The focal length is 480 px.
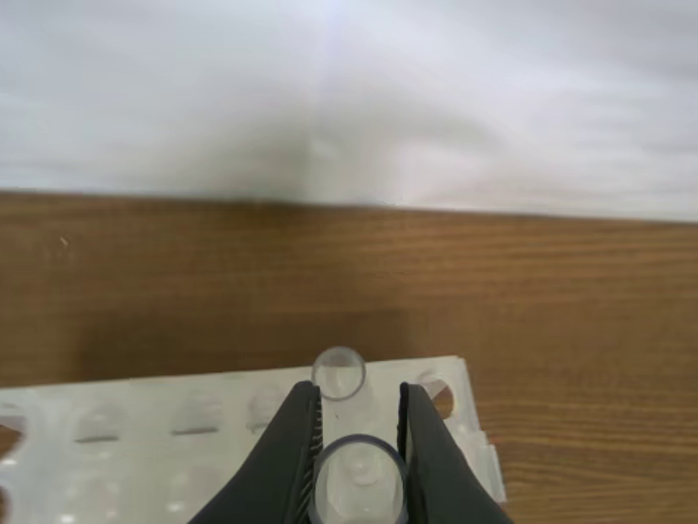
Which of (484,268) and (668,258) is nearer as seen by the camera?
(484,268)

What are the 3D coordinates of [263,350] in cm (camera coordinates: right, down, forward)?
(-4.8, 5.0, 27.3)

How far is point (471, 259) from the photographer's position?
1.058 ft

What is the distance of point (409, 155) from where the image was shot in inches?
11.70

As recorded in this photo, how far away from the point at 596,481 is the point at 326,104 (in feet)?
0.843

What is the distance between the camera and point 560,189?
32.8 cm

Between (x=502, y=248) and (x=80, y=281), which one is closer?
(x=80, y=281)

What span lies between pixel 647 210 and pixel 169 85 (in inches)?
13.31

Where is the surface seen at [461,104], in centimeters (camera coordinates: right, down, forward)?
(6.3, -8.7, 26.3)

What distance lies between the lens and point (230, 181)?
0.312m

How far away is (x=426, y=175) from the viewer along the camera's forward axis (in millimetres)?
313

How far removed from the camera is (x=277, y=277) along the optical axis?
297mm

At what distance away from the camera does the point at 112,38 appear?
226mm

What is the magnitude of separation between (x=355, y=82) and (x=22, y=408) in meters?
0.203

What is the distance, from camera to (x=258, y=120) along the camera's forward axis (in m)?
0.271

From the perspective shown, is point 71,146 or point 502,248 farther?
point 502,248

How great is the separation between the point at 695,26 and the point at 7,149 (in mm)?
375

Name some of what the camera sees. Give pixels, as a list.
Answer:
- clear test tube (359,488)
